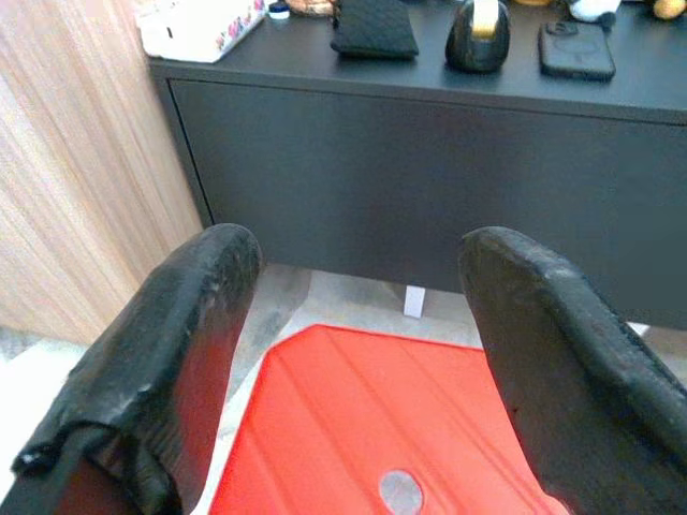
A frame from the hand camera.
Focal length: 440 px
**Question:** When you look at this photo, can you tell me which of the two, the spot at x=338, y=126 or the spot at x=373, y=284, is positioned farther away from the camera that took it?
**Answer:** the spot at x=373, y=284

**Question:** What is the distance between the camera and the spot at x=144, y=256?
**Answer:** approx. 60.6 centimeters

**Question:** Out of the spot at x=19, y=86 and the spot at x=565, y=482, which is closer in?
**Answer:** the spot at x=565, y=482

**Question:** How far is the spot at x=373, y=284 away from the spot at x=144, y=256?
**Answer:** approx. 56.1 centimeters

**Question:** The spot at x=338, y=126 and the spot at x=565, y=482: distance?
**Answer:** approx. 51.9 centimeters

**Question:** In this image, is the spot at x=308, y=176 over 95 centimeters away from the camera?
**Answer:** no

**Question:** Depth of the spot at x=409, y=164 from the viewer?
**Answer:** approx. 56.2 centimeters

